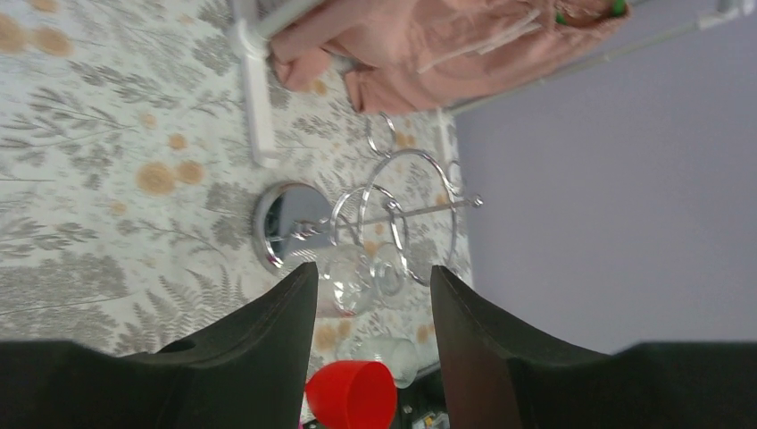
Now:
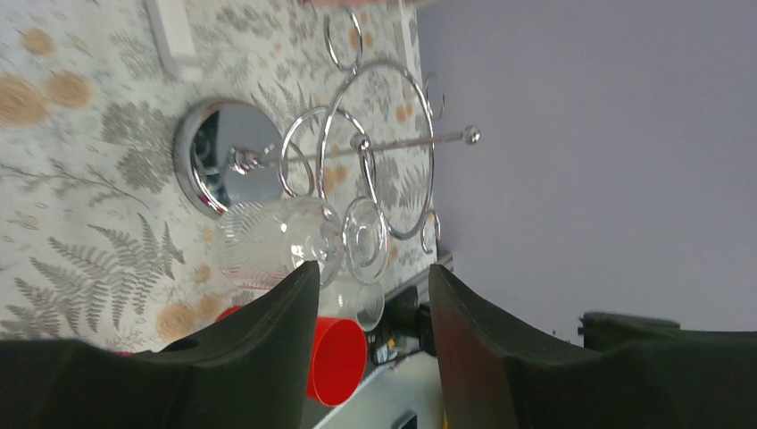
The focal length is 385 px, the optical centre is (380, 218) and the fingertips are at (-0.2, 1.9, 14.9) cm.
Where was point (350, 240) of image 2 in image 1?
[377, 275]
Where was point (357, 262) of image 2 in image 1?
[383, 291]
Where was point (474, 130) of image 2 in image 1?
[478, 196]
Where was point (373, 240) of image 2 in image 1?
[396, 275]
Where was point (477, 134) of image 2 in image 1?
[479, 198]
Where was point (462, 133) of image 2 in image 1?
[468, 199]
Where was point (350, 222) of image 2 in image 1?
[377, 261]
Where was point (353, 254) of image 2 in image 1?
[380, 285]
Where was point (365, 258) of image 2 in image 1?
[390, 288]
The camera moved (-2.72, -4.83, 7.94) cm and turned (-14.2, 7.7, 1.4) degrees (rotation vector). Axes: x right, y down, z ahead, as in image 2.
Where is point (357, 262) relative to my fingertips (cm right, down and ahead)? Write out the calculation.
Match in image 1: (383, 291)
Lens distortion: small
With the camera's turn undone = (383, 291) rotated by (14.2, -7.7, -1.4) degrees = (332, 195)
Shift in y = 195 − 262 = -67 px
Pixels from centre = 195 − 218 = -23 px
Depth = (focal length × move down − pixels from centre × move ahead) ÷ shift = (385 × (-4.83) − (-23) × 7.94) ÷ (-67) = (-1859.55 − (-182.62)) ÷ (-67) = -1676.93 ÷ (-67) = 25.0 cm
Right of the camera = (x − centre x) × depth ÷ focal length = (357 − 380) × 25.0 ÷ 385 = -1.5 cm
Down from the camera = (y − centre y) × depth ÷ focal length = (262 − 218) × 25.0 ÷ 385 = 2.9 cm
From the fingertips = (right, down, depth) − fingertips = (-1.5, 2.9, 25.0) − (-0.2, 1.9, 14.9) = (-1.3, 1.0, 10.1) cm
Between the fingers? no
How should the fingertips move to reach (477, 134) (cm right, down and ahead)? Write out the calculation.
Match in image 1: (479, 198)
Lens distortion: small
With the camera's turn undone = (479, 198) rotated by (14.2, -7.7, -1.4) degrees = (427, 99)
Shift in x = 427 − 477 = -50 px
Pixels from centre = 427 − 380 = 47 px
Depth = (focal length × move right − pixels from centre × move ahead) ÷ shift = (385 × (-2.72) − 47 × 7.94) ÷ (-50) = (-1047.2 − 373.18) ÷ (-50) = -1420.38 ÷ (-50) = 28.4 cm
Right of the camera = (x − centre x) × depth ÷ focal length = (477 − 380) × 28.4 ÷ 385 = 7.2 cm
Down from the camera = (y − centre y) × depth ÷ focal length = (134 − 218) × 28.4 ÷ 385 = -6.2 cm
From the fingertips = (right, down, depth) − fingertips = (7.2, -6.2, 28.4) − (-0.2, 1.9, 14.9) = (7.4, -8.1, 13.5) cm
Between the fingers? no
